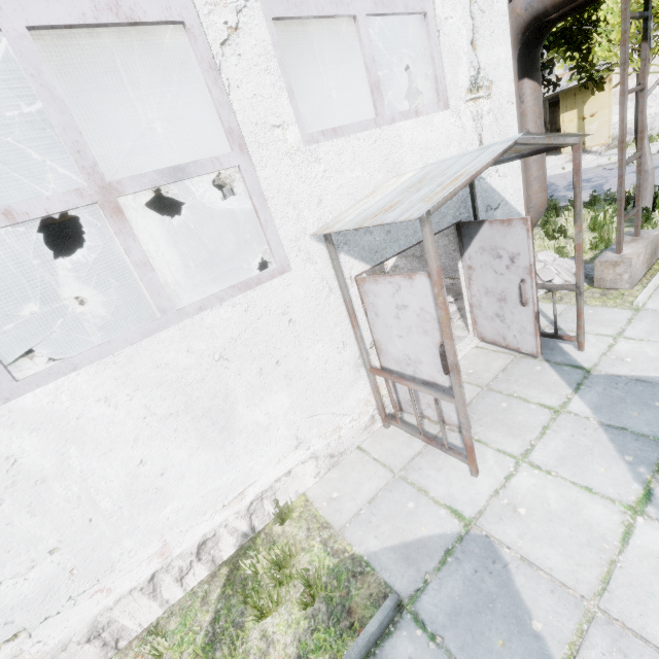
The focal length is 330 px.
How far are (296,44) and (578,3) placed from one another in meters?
6.23

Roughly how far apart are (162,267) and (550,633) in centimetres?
1114

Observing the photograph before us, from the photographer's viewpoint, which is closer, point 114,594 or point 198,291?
point 114,594

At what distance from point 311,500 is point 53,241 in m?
19.2

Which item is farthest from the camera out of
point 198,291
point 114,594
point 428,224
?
point 198,291

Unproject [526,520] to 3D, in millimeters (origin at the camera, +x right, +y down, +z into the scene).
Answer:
(1909, 1849, 3189)

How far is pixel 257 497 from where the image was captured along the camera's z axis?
3.94 m

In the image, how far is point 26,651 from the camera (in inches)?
112

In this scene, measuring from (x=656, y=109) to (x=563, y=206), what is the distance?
15.0 m

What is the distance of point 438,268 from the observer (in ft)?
9.25

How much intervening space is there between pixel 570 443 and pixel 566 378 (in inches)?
49.5

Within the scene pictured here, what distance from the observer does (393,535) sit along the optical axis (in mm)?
3453

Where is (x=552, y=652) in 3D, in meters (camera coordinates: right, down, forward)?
(1.60, 2.31, 2.36)

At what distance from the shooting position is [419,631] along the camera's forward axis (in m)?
2.69

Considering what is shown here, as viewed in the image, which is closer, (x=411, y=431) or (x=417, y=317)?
(x=417, y=317)

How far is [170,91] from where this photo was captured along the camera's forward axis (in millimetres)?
8906

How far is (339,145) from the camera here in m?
3.87

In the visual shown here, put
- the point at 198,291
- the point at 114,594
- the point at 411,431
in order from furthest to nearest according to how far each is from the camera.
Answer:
1. the point at 198,291
2. the point at 411,431
3. the point at 114,594

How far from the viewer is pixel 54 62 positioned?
241 inches

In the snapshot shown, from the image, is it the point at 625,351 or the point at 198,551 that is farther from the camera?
the point at 625,351

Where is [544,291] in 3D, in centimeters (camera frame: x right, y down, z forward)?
(462, -81, 710)

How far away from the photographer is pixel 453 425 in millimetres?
4555

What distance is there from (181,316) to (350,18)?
3.92m
